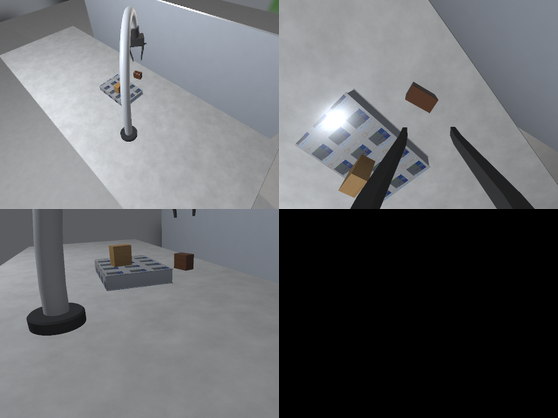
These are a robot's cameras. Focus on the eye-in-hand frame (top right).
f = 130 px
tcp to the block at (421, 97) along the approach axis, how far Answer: 10.2 cm
